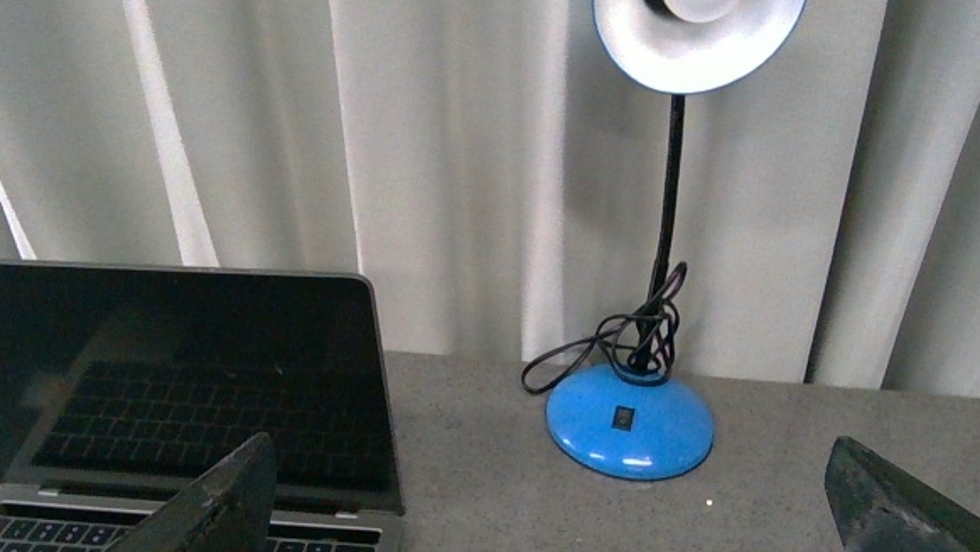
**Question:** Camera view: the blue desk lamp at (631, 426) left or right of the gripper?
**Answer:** right

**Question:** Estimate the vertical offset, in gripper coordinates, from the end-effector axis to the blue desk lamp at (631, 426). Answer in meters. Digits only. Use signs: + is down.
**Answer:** 0.276

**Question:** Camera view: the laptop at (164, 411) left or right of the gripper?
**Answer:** left

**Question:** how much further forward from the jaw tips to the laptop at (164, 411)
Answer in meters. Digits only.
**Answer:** 0.251

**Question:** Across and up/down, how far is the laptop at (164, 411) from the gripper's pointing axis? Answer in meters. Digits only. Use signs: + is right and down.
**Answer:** [-0.208, 0.198]

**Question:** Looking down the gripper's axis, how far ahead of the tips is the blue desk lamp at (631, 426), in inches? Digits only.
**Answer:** 13.0

